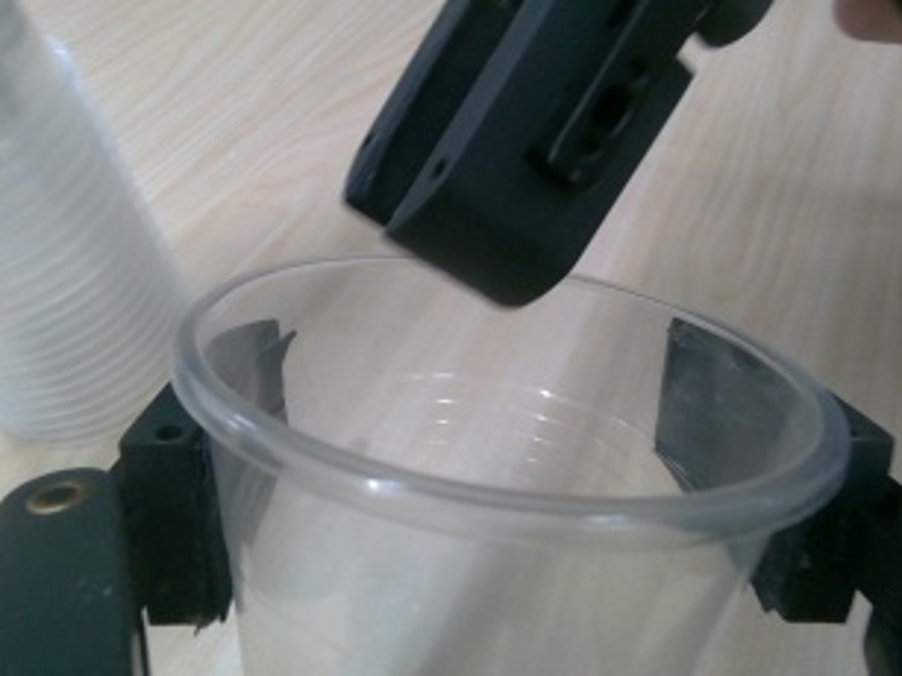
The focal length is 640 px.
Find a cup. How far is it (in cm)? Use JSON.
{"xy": [492, 436], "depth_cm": 16.4}
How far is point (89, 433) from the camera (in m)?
0.189
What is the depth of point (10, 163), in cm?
13.6
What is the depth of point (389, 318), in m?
0.148
